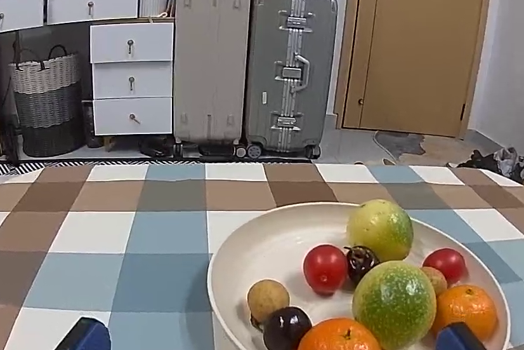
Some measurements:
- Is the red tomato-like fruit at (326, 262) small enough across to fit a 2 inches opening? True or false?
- True
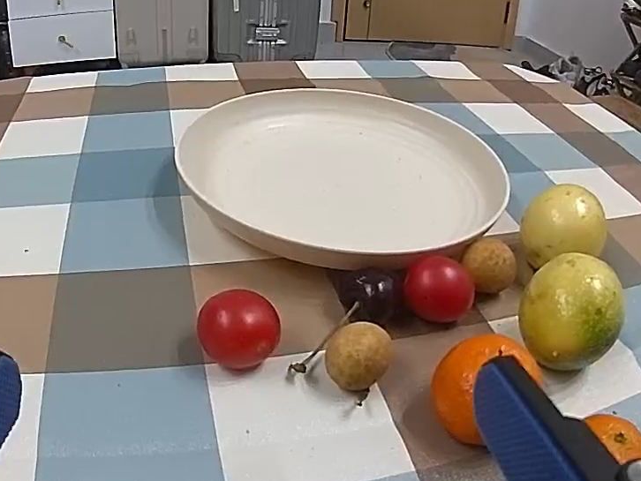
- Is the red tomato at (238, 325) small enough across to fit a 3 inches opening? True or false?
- True
